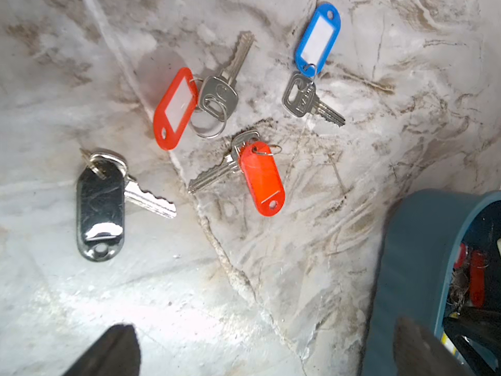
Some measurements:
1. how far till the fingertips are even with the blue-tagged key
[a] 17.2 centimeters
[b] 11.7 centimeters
[a] 17.2 centimeters
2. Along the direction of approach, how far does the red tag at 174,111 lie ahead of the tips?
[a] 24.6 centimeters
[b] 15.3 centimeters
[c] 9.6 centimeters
[c] 9.6 centimeters
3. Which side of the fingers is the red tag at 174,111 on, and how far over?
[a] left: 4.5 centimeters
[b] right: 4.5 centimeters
[a] left: 4.5 centimeters
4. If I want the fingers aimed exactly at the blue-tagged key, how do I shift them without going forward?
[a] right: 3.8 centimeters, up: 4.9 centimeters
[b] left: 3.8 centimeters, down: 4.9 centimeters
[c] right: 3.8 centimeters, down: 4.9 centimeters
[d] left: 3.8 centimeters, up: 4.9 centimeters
[a] right: 3.8 centimeters, up: 4.9 centimeters
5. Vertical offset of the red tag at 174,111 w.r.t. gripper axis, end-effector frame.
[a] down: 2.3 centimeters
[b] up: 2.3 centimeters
[b] up: 2.3 centimeters
